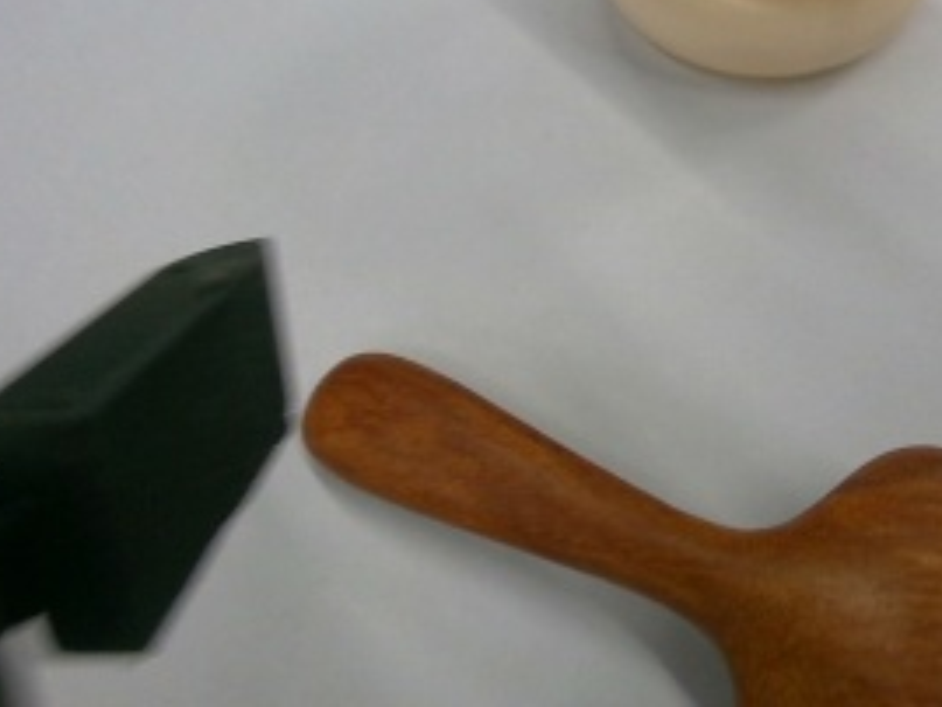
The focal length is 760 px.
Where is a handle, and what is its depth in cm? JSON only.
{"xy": [404, 432], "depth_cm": 16.1}
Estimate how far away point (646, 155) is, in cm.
22.1
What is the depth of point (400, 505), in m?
0.16
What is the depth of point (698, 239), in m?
0.21
